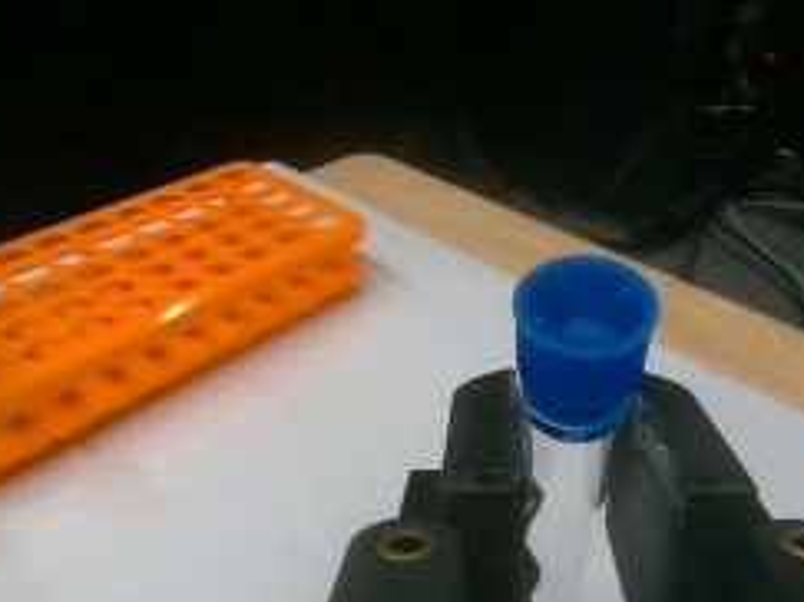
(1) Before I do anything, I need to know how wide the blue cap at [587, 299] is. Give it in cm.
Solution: Approximately 1.3 cm.
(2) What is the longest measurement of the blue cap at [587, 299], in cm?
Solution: It's 2.0 cm long.
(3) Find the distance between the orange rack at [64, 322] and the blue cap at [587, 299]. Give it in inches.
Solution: Best guess: 12.9 in.
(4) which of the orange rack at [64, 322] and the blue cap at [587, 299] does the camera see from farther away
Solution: The orange rack, by depth.
